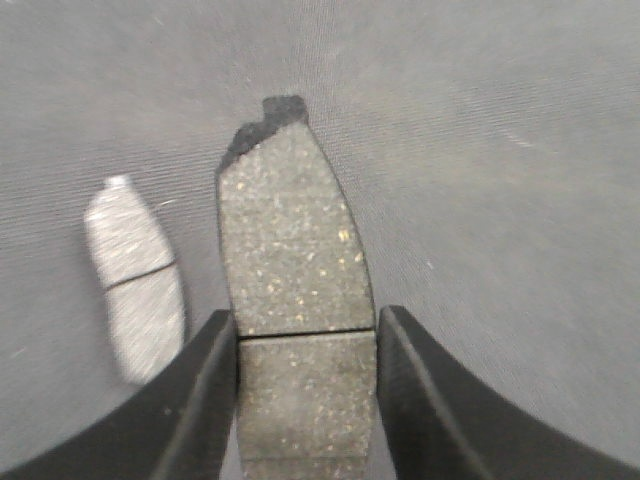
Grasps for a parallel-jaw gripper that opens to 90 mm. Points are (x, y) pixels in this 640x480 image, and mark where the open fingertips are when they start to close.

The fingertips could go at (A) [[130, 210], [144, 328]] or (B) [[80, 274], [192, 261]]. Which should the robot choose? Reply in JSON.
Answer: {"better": "B", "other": "too_narrow"}

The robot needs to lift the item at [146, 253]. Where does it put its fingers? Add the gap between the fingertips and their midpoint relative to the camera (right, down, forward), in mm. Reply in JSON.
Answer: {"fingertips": [[78, 287], [195, 253]], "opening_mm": 60, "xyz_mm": [-89, 26, 258]}

